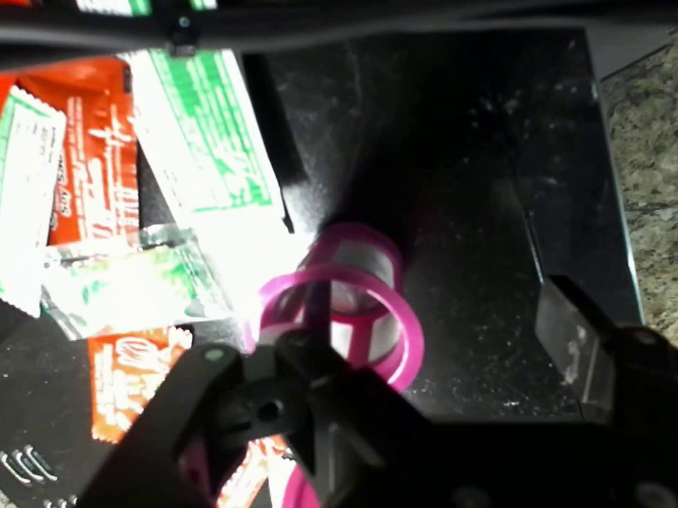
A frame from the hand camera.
Quick one: depth of the spot at pixel <542, 204>? In centimetres, please. Answer in a sentence.
The photo places the spot at pixel <542, 204> at a depth of 16.7cm.

Report the point-to-point distance between the spot at pixel <402, 55> and the spot at pixel <542, 204>. In centimetres, please. Answer in a sentence.
The segment joining the spot at pixel <402, 55> and the spot at pixel <542, 204> has a length of 6.5cm.

How far back from the lens is the spot at pixel <277, 210>? In centimetres, please. Answer in a sentence.
In camera coordinates, the spot at pixel <277, 210> has a depth of 17.7cm.

Tell me how far into the scene the spot at pixel <11, 336> sits, measured from the camera. In centimetres, please. Answer in a sentence.
The camera sees the spot at pixel <11, 336> at a depth of 24.7cm.

Distance of the spot at pixel <587, 194> from the lens? In centimetres, please. Answer in a sentence.
The spot at pixel <587, 194> has a depth from the camera of 16.3cm.

Estimate the distance between the camera and the spot at pixel <354, 309>. In centimetres, please. Answer in a sentence.
The z-distance from the camera to the spot at pixel <354, 309> is 17.3cm.

